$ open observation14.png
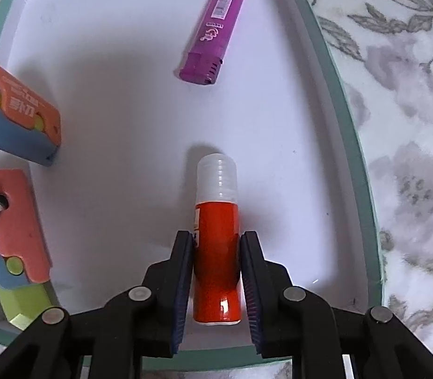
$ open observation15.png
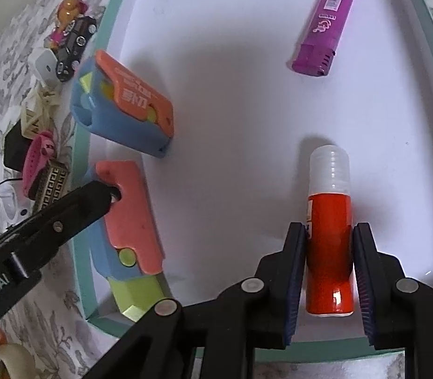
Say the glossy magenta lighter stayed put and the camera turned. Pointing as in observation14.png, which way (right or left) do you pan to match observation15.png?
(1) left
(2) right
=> (1)
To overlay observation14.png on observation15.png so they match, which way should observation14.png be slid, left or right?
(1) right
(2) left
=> (1)
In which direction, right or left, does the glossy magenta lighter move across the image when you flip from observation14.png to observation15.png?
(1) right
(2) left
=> (1)
